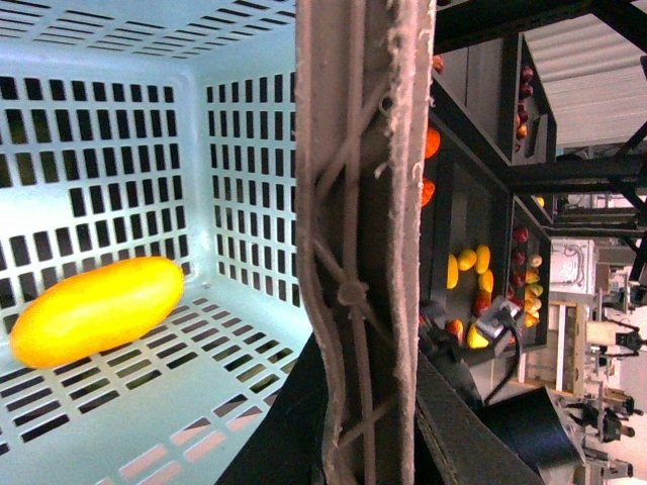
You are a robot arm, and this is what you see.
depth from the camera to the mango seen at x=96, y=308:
27.0 centimeters
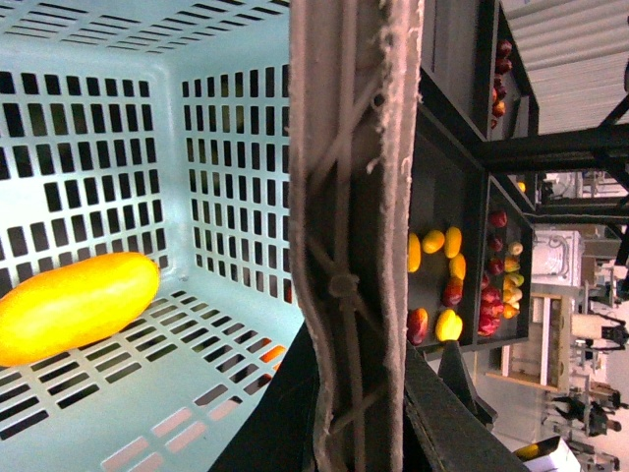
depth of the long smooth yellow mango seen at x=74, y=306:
26.0 centimeters
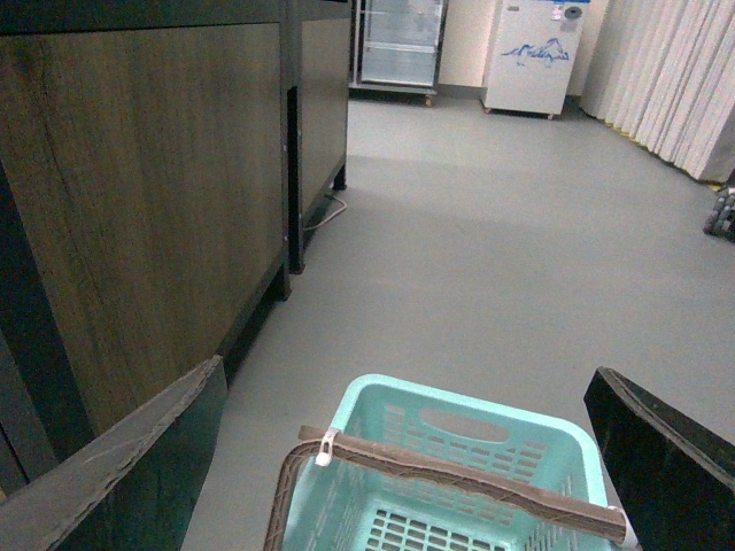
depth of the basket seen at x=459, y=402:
56.4 centimeters
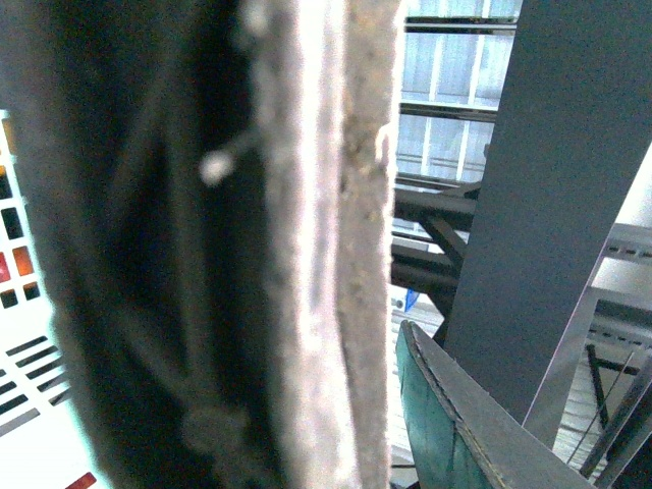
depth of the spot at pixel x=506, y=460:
6.0 centimeters
